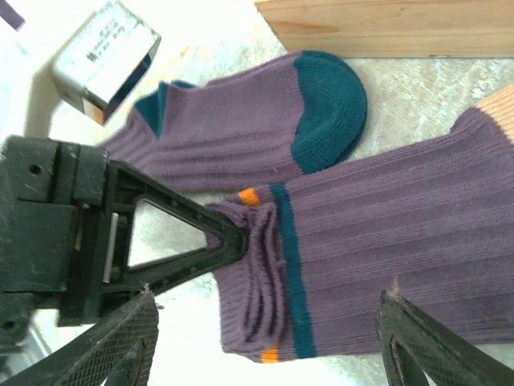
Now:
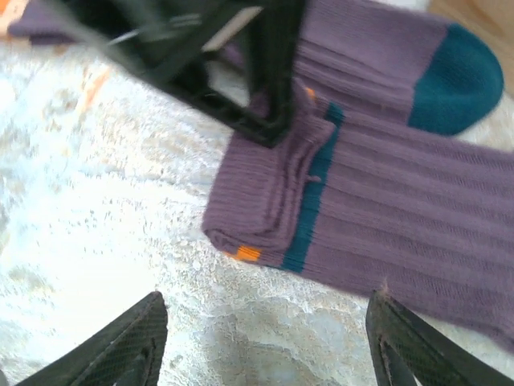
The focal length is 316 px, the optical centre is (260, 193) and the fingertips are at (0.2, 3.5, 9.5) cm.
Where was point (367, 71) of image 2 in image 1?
[260, 138]
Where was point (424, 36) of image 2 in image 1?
[285, 80]
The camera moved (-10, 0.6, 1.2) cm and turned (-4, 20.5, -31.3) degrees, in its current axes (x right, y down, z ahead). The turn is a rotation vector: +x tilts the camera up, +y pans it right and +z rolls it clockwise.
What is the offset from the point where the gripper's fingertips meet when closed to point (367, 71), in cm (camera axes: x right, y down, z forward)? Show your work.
Match in image 1: (260, 138)
Lens distortion: small
Corrected for the turn = (260, 138) rotated by (4, -20.5, 31.3) degrees = (185, 90)
Disparity in x = 185 - 367 = -182 px
Pixels from centre = 185 - 260 = -75 px
Depth = (focal length * move right - pixels from centre * move ahead) / disparity = (316 * (-10) - (-75) * 1.2) / (-182) = (-3160 - (-90)) / (-182) = -3070 / (-182) = 16.9 cm
Right of the camera = (x - centre x) * depth / focal length = (367 - 260) * 16.9 / 316 = 5.7 cm
Down from the camera = (y - centre y) * depth / focal length = (71 - 193) * 16.9 / 316 = -6.5 cm
Offset = (right, down, depth) - fingertips = (5.7, -6.5, 16.9) - (0.2, 3.5, 9.5) = (5.5, -10.0, 7.4) cm
Is that point where the fingertips would close? no
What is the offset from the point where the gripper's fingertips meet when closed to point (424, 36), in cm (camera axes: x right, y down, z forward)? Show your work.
Match in image 1: (285, 80)
Lens distortion: small
Corrected for the turn = (285, 80) rotated by (4, -20.5, 31.3) degrees = (239, 55)
Disparity in x = 239 - 424 = -185 px
Pixels from centre = 239 - 260 = -21 px
Depth = (focal length * move right - pixels from centre * move ahead) / disparity = (316 * (-10) - (-21) * 1.2) / (-185) = (-3160 - (-25.2)) / (-185) = -3134.8 / (-185) = 16.9 cm
Right of the camera: about 8.9 cm
Down from the camera: about -8.5 cm
Offset = (right, down, depth) - fingertips = (8.9, -8.5, 16.9) - (0.2, 3.5, 9.5) = (8.7, -12.0, 7.4) cm
Is that point where the fingertips would close? no
